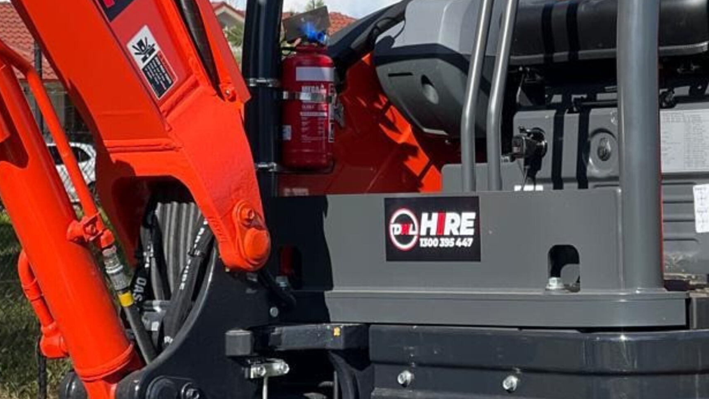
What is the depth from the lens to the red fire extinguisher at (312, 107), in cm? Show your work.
Opposite edges: (308, 43), (308, 171)
Physical size parallel to the image plane ≈ 32.8 cm
Apparent size = 171 − 43 = 128 px
Focal length ≈ 1540 px
Depth = focal length × physical size / apparent size = 1540 × 32.8 / 128 = 394.6 cm
